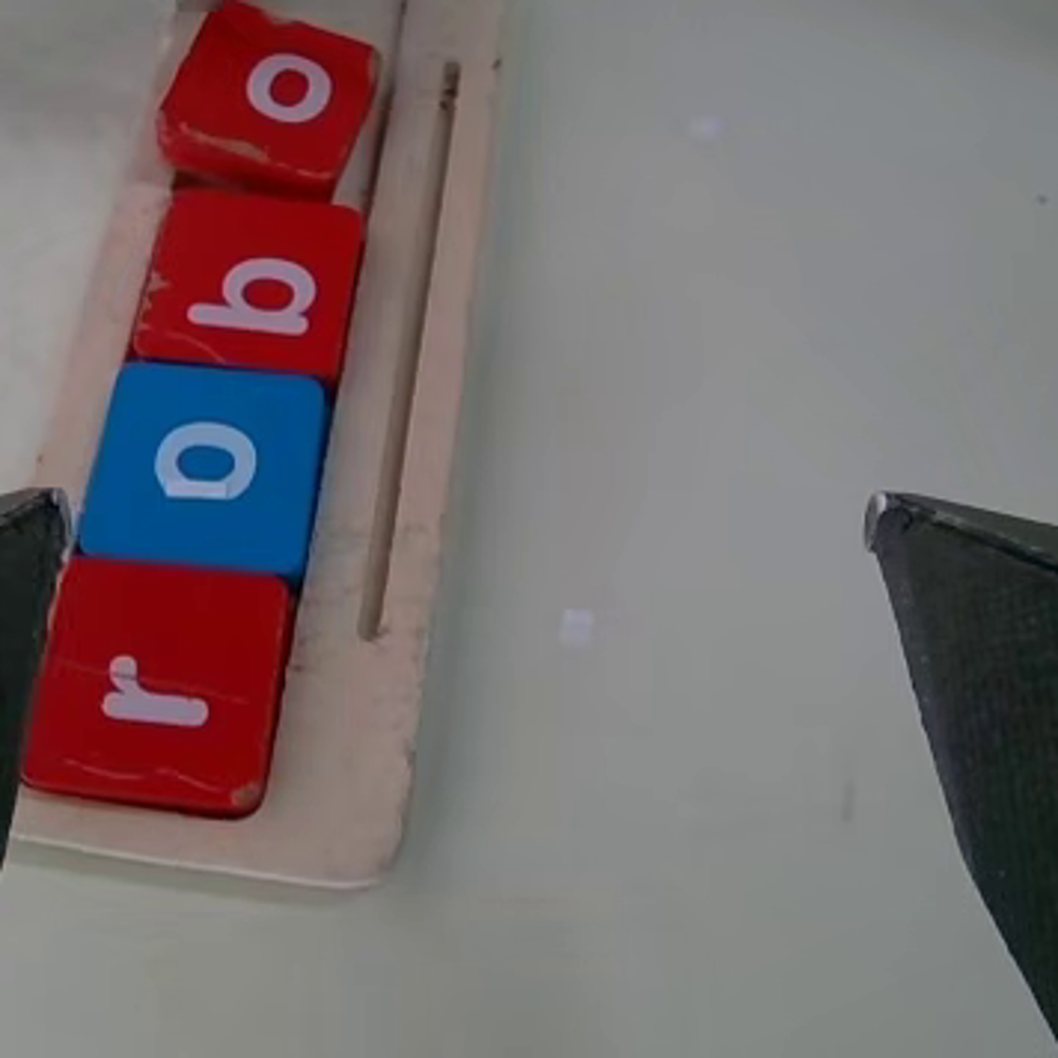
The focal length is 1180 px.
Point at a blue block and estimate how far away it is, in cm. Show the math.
Pixel: (203, 482)
Endpoints: (98, 454), (320, 480)
Span in pixels = √((320 − 98)² + (480 − 454)²) = 224 px
Physical span ≈ 3.2 cm
Depth = focal length × physical span / span in pixels = 1180 × 3.2 / 224 = 16.9 cm
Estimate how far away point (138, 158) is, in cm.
20.0
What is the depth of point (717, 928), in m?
0.149
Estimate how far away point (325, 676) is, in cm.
16.1
